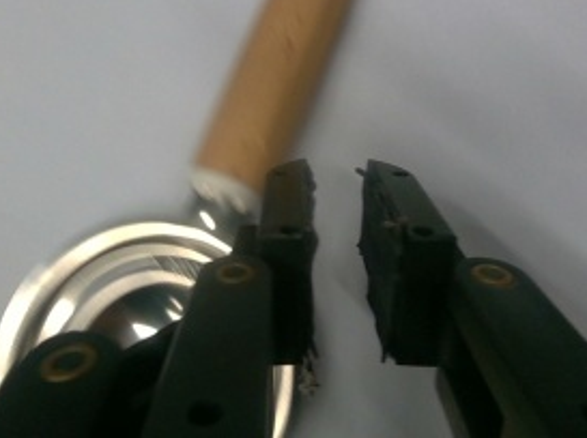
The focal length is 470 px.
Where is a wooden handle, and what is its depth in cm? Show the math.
Position in the image: (261, 114)
Endpoints: (255, 32), (324, 62)
Size in pixels = √((324 - 255)² + (62 - 32)²) = 75 px
Physical size ≈ 2.3 cm
Distance = focal length · physical size / size in pixels = 470 · 2.3 / 75 = 14.4 cm
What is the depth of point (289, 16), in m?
0.144
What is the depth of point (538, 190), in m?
0.131
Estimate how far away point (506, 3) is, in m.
0.147
